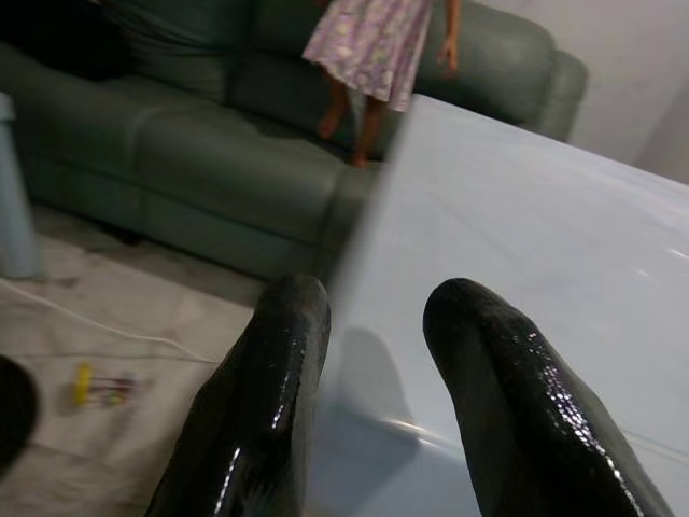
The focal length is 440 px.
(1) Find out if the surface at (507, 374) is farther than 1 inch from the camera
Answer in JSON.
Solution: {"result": true}
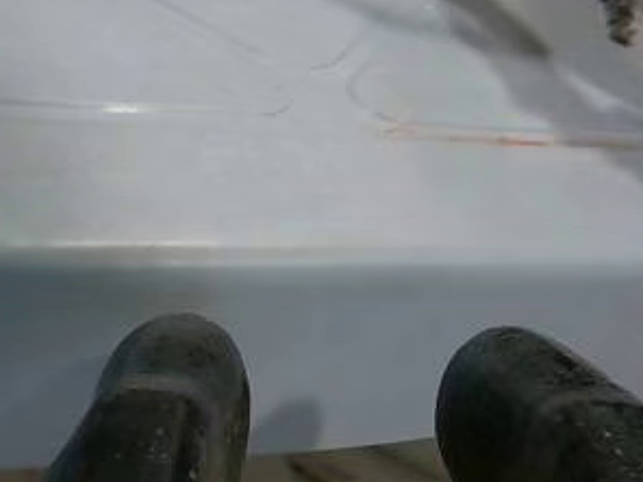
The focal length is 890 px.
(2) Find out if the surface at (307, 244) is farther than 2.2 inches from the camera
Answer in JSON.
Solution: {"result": true}
